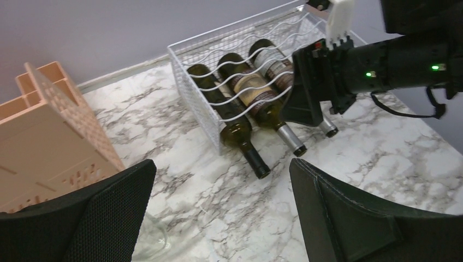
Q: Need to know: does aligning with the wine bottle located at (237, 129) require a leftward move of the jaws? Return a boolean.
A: false
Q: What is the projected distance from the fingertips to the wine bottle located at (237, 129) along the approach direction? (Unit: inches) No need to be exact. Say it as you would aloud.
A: nine inches
